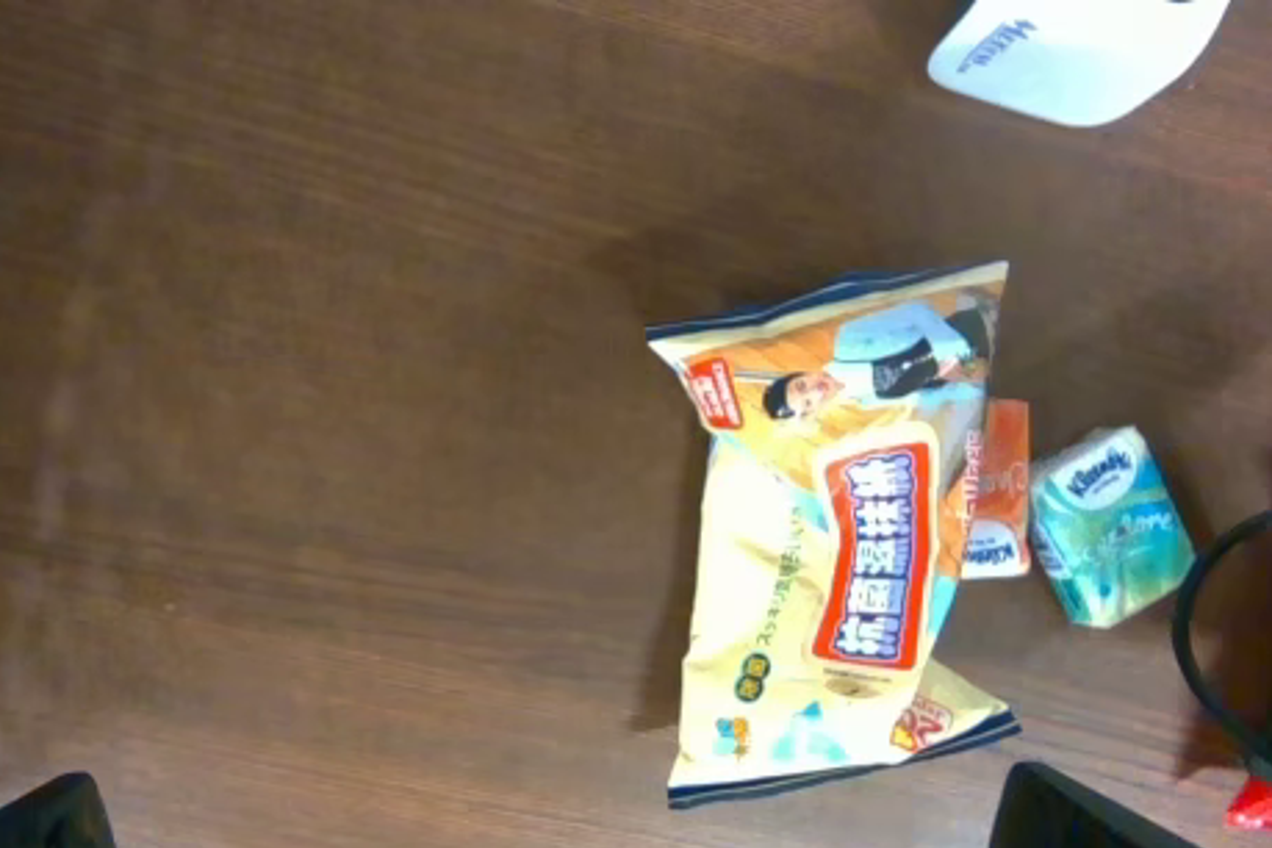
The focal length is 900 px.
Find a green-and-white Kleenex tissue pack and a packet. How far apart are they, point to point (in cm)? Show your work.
Green-and-white Kleenex tissue pack: at (1107, 530), depth ≈ 38.0 cm
Packet: at (996, 555), depth ≈ 37.5 cm
Difference in the image plane ≈ 5.1 cm
Depth difference = 38.0 - 37.5 = 0.5 cm
Distance = √(difference in the image plane² + depth difference²) = √(5.1² + 0.5²) = 5.1 cm
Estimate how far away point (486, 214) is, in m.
0.378
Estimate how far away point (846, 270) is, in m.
0.393
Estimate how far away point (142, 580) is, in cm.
37.2
